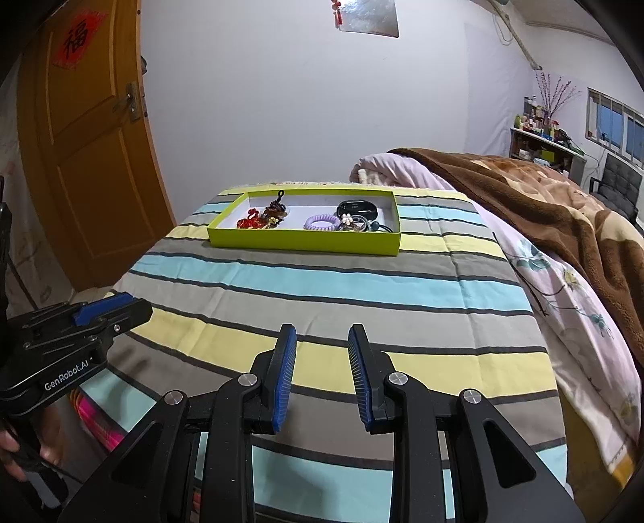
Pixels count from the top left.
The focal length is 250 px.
In the actual world, point 162,235 is how far from point 296,422?
A: 1187 millimetres
B: 2198 millimetres
A
Need depth of point 480,389 from the camera.
A: 157 millimetres
B: 307 millimetres
A
What's the range from the camera to point 363,466?
A: 58 millimetres
B: 588 millimetres
C: 125 millimetres
D: 271 millimetres
C
From where this photo was taken, how far away is point 426,347?
A: 200 millimetres
B: 376 millimetres
A
what is distance between point 302,291 and point 426,347
A: 284 millimetres
B: 567 millimetres
C: 142 millimetres
D: 1133 millimetres
C
Can you measure point 501,271 to point 480,389?
A: 294 millimetres
B: 487 millimetres
C: 806 millimetres
D: 177 millimetres
D
Estimate how far from the lens point 162,235 is.
A: 492 millimetres
B: 1029 millimetres
B
Tell me the distance between the camera and point 501,271.
A: 169 millimetres
B: 109 millimetres
C: 405 millimetres
D: 261 millimetres
D
